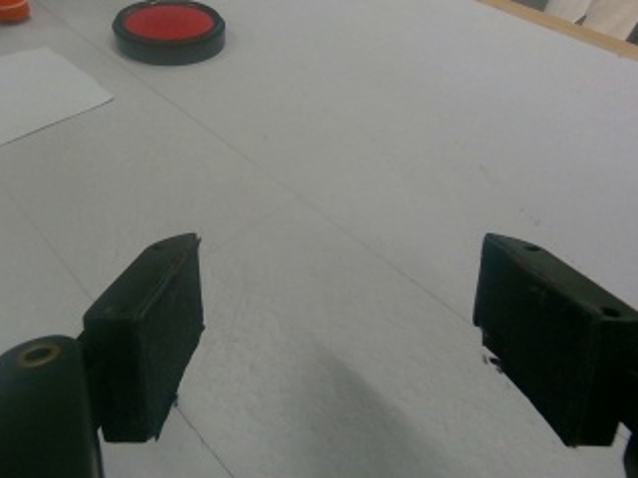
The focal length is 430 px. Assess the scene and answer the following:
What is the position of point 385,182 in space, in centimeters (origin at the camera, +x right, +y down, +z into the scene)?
(3.1, -2.7, 20.4)

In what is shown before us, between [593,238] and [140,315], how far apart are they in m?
0.20

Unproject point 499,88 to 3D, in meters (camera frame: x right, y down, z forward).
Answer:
(0.114, -0.095, 0.279)

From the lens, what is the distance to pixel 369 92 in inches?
10.17

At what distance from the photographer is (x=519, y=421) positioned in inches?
5.31

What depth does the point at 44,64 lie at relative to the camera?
24.1 cm

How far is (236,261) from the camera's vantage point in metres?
0.16

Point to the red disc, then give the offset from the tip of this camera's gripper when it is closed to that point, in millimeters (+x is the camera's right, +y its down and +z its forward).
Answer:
[170, 30], offset (-95, -136, 147)

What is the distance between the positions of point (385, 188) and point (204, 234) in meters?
0.09

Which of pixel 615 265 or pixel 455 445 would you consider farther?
pixel 615 265

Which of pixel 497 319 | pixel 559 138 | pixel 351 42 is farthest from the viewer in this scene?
pixel 351 42

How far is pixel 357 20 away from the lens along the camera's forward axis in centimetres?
32.5

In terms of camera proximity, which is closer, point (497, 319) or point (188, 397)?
point (497, 319)

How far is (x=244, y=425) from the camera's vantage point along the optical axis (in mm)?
125

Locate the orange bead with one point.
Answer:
[4,8]

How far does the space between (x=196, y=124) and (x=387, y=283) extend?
12.9 centimetres

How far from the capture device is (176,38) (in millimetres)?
249

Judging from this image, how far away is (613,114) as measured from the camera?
0.27 metres

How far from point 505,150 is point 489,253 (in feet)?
0.51
